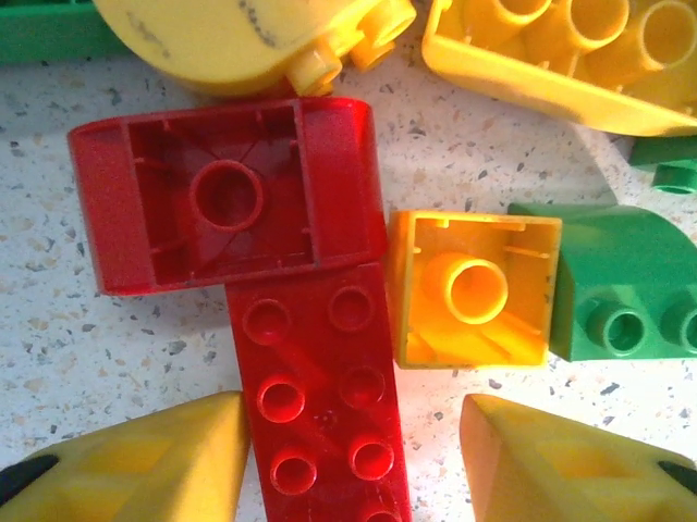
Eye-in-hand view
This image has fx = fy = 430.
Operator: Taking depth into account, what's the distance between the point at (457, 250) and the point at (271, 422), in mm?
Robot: around 53 mm
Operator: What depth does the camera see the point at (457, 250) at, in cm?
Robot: around 9 cm
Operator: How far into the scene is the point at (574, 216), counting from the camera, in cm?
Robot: around 10 cm
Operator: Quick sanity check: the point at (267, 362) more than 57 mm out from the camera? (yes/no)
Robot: yes
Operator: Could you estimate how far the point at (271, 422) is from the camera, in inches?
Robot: around 3 in
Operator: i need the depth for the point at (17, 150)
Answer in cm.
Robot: around 9 cm
